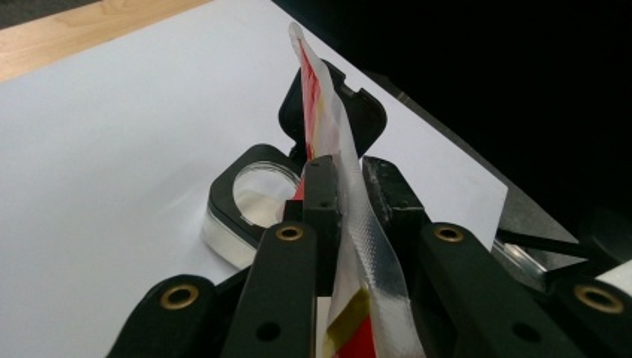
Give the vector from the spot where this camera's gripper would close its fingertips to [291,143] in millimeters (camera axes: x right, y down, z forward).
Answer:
(-39, -43, 266)

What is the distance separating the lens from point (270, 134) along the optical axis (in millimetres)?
371

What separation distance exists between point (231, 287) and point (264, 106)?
1.111 ft

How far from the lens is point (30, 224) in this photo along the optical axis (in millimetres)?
246

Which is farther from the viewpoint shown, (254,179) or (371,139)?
(254,179)

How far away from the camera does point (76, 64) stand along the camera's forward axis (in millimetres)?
326

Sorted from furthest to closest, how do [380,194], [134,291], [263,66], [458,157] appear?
[458,157] > [263,66] > [134,291] > [380,194]

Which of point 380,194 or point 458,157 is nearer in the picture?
point 380,194

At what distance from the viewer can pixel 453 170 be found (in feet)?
1.496

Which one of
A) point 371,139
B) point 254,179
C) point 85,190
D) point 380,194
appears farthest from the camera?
point 254,179

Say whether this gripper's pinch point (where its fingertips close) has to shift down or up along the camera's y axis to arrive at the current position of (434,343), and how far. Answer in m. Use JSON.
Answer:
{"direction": "down", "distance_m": 0.033}

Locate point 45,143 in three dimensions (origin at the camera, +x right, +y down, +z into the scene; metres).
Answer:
(-0.235, -0.031, 0.279)

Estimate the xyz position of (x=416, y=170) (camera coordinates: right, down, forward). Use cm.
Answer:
(13.3, -1.1, 42.9)

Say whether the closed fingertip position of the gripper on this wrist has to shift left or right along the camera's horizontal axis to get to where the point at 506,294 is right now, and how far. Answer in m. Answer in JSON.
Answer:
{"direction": "right", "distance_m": 0.024}

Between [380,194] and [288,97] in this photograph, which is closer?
[380,194]

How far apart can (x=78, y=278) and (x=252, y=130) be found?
0.209m

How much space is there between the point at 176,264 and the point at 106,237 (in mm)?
59

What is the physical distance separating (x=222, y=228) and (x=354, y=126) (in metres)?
0.120

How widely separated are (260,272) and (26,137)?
0.323m

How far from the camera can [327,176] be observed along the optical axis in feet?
0.320

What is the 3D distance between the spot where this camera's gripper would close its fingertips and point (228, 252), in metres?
0.182

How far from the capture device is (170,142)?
0.322m

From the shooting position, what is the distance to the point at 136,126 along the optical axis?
1.042 feet

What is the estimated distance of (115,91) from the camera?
12.86 inches

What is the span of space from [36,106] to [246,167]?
0.214 m

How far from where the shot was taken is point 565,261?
1.462 meters

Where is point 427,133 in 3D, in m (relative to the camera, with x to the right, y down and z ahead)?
(0.162, -0.067, 0.474)
